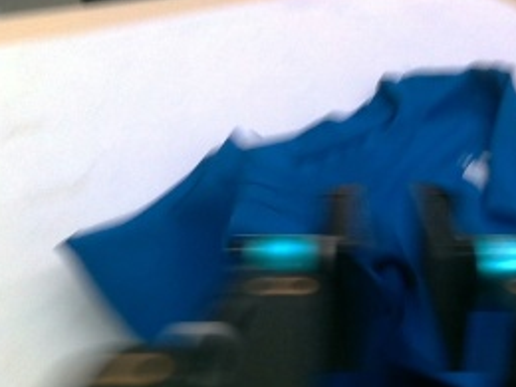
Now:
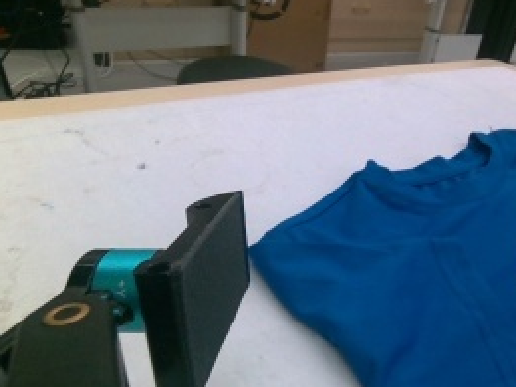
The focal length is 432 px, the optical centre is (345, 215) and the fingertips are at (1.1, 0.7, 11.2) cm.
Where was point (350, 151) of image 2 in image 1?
[219, 114]
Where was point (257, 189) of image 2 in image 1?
[71, 189]
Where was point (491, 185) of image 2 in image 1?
[393, 151]
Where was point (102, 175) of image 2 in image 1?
out of view
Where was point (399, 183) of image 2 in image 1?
[264, 165]
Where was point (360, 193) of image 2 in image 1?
[207, 186]
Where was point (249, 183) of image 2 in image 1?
[62, 180]
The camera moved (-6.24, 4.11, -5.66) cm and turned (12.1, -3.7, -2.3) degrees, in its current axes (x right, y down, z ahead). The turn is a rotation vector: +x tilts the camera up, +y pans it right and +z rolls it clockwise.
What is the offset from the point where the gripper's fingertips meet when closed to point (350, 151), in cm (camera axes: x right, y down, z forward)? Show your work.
Same point in image 1: (219, 114)
Lens distortion: small
Corrected for the turn = (219, 114) rotated by (-12.1, 3.7, 2.3) degrees = (254, 204)
Shift in x = 254 - 350 = -96 px
Pixels from centre = 254 - 345 = -91 px
Depth = (focal length × move right - pixels from centre × move ahead) / shift = (432 × (-6.24) - (-91) × (-5.66)) / (-96) = (-2695.68 - 515.06) / (-96) = -3210.74 / (-96) = 33.4 cm
Right of the camera = (x - centre x) × depth / focal length = (350 - 345) × 33.4 / 432 = 0.4 cm
Down from the camera = (y - centre y) × depth / focal length = (151 - 215) × 33.4 / 432 = -4.9 cm
From the fingertips = (right, down, depth) - fingertips = (0.4, -4.9, 33.4) - (1.1, 0.7, 11.2) = (-0.7, -5.6, 22.2) cm
If I closed now, would that point be between the fingertips? no
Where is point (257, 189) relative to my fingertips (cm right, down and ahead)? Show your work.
Same point in image 1: (71, 189)
Lens distortion: small
Corrected for the turn = (71, 189) rotated by (-12.1, 3.7, 2.3) degrees = (106, 270)
Shift in x = 106 - 257 = -151 px
Pixels from centre = 106 - 345 = -239 px
Depth = (focal length × move right - pixels from centre × move ahead) / shift = (432 × (-6.24) - (-239) × (-5.66)) / (-151) = (-2695.68 - 1352.74) / (-151) = -4048.42 / (-151) = 26.8 cm
Right of the camera = (x - centre x) × depth / focal length = (257 - 345) × 26.8 / 432 = -5.5 cm
Down from the camera = (y - centre y) × depth / focal length = (189 - 215) × 26.8 / 432 = -1.6 cm
From the fingertips = (right, down, depth) - fingertips = (-5.5, -1.6, 26.8) - (1.1, 0.7, 11.2) = (-6.6, -2.3, 15.6) cm
If I closed now, would that point be between the fingertips? no
